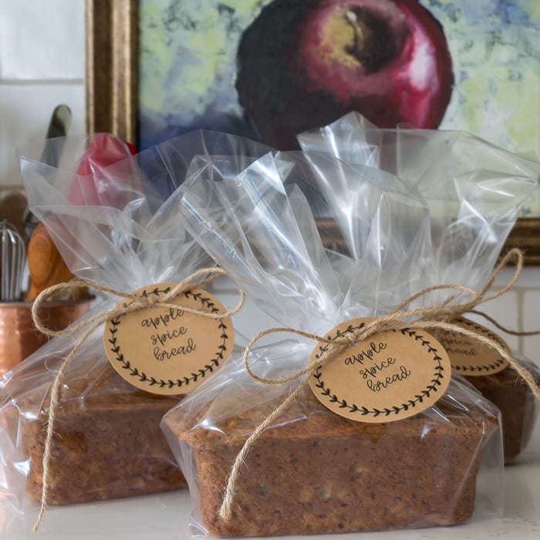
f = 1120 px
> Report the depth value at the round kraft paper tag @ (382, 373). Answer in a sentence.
The round kraft paper tag @ (382, 373) sits about 52.9 cm away.
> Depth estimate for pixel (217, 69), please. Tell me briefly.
About 76.3 cm from the camera.
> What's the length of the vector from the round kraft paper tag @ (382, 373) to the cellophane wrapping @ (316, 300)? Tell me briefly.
Around 5.0 cm.
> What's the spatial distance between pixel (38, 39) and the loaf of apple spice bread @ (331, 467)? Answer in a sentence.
The distance is about 42.1 cm.
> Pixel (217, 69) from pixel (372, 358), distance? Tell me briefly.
About 30.6 cm, straight-line.
